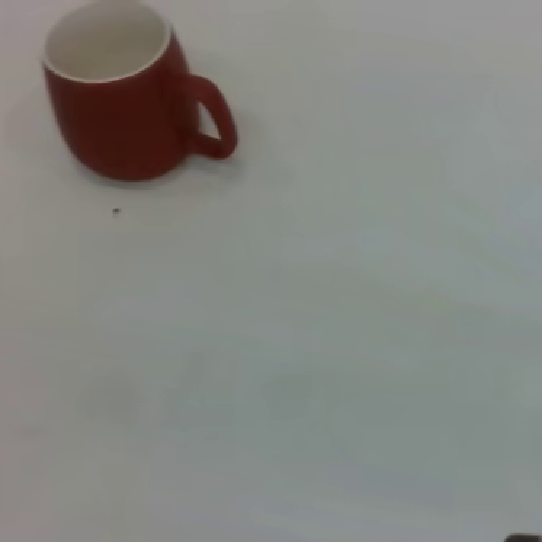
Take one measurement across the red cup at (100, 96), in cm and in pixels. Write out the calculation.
Actual span: about 9.3 cm
Edges: (52, 110), (191, 71)
Apparent span = sqrt((191 - 52)^2 + (110 - 71)^2) = 144 px
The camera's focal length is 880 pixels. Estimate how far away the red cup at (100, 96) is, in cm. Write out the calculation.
Distance from the camera = focal length * actual span / apparent span = 880 * 9.3 / 144 = 56.8 cm
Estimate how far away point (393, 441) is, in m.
0.513
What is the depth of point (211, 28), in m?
0.689
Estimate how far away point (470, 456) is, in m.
0.507
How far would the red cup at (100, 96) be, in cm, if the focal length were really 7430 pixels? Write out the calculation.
Distance from the camera = focal length * actual span / apparent span = 7430 * 9.3 / 144 = 479.9 cm
